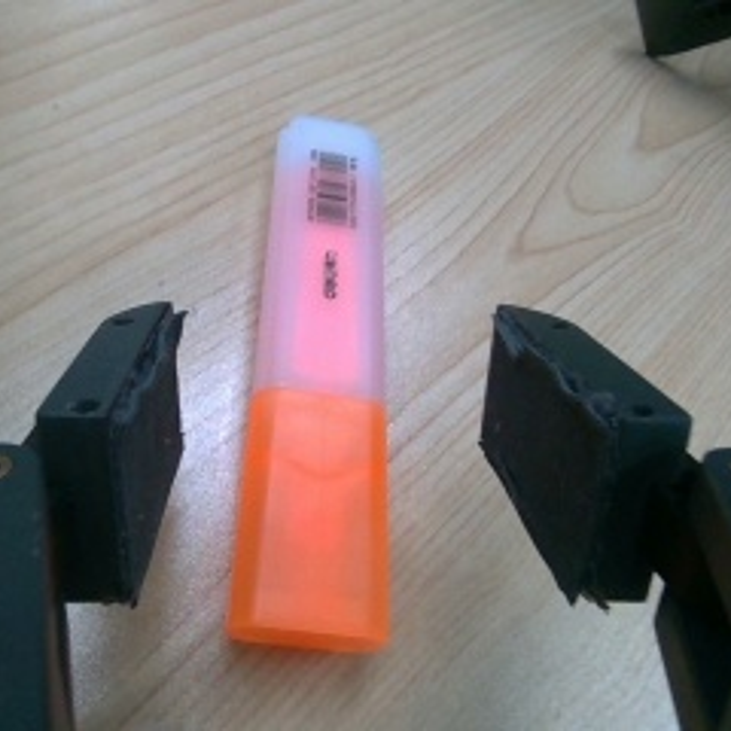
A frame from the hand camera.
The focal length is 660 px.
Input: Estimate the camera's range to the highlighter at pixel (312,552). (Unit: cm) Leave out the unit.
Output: 10.0
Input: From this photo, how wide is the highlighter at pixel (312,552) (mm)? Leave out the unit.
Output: 23
